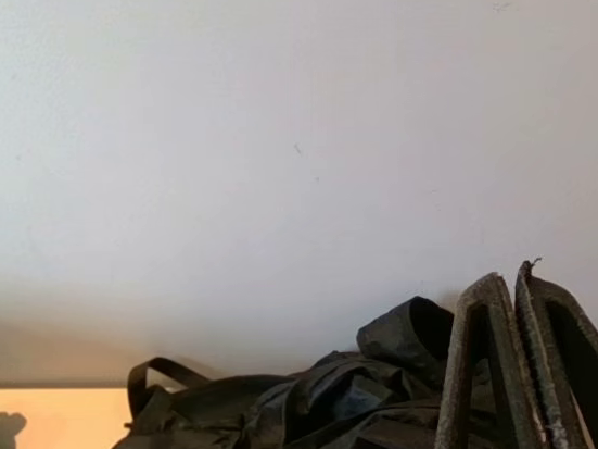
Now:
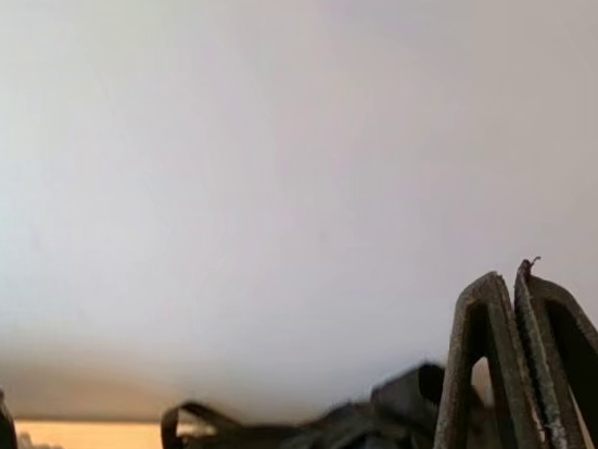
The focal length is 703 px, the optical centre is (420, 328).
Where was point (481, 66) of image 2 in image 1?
out of view
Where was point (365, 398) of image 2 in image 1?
[351, 345]
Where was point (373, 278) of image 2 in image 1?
[356, 195]
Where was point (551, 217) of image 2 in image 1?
[554, 109]
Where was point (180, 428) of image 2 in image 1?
[148, 381]
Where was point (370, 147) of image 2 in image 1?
[344, 23]
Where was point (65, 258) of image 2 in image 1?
[12, 182]
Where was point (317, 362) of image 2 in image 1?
[298, 304]
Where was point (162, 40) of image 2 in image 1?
out of view
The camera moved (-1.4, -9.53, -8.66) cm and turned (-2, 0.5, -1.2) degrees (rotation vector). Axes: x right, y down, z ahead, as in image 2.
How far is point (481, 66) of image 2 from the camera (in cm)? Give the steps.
In image 1: out of view, so can't triangulate
Estimated depth ≈ 55.4 cm
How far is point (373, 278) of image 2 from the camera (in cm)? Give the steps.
In image 1: (356, 195)
Lens distortion: small
Without the rotation = (356, 195) rotated by (2, -0.5, 1.2) degrees = (352, 168)
Parallax in y = 168 - 278 = -110 px
Pixels from centre = 168 - 328 = -160 px
Depth = (focal length * move down - pixels from centre * move ahead) / parallax = (703 * (-9.53) - (-160) * (-8.66)) / (-110) = (-6699.59 - 1385.6) / (-110) = -8085.19 / (-110) = 73.5 cm
